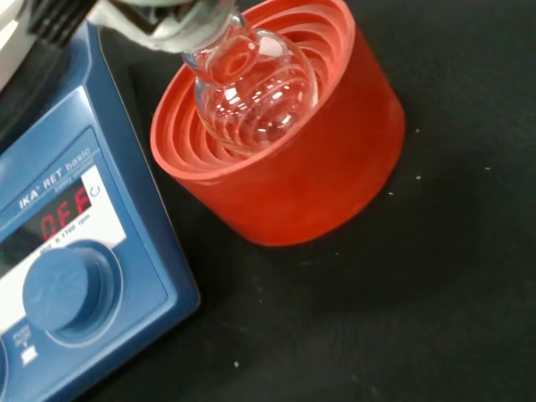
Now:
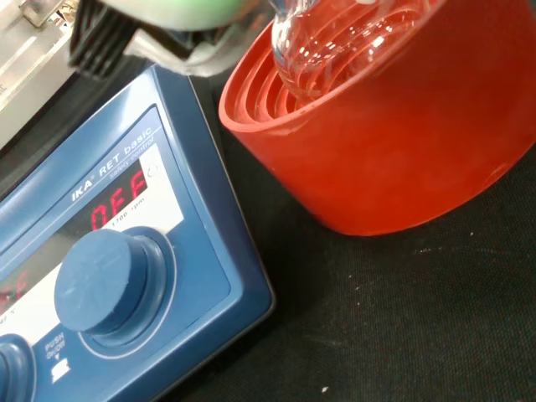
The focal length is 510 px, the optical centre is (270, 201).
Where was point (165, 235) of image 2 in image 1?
[111, 250]
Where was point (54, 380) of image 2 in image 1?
[24, 364]
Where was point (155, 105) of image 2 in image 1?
[91, 127]
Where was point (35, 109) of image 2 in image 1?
out of view
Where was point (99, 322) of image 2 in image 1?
[64, 324]
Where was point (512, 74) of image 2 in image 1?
[369, 145]
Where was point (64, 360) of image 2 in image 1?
[32, 347]
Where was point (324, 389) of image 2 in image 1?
[236, 363]
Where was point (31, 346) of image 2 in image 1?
[0, 336]
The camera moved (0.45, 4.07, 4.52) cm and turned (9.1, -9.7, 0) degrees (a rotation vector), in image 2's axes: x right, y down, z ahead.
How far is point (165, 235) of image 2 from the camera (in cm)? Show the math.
In image 1: (111, 250)
Lens distortion: small
Without the rotation = (111, 250) rotated by (-9.1, 9.7, 0) degrees = (199, 330)
Parallax in y = 330 - 235 = 95 px
Pixels from centre = 330 - 201 = 129 px
Depth = (focal length * move down - pixels from centre * move ahead) / parallax = (510 * 4.07 - 129 * 4.52) / 95 = (2075.7 - 583.08) / 95 = 1492.62 / 95 = 15.7 cm
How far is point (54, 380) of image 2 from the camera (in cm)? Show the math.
In image 1: (24, 364)
Lens distortion: small
Without the rotation = (24, 364) rotated by (-9.1, 9.7, 0) degrees = (111, 445)
Parallax in y = 445 - 380 = 65 px
Pixels from centre = 445 - 201 = 244 px
Depth = (focal length * move down - pixels from centre * move ahead) / parallax = (510 * 4.07 - 244 * 4.52) / 65 = (2075.7 - 1102.88) / 65 = 972.82 / 65 = 15.0 cm
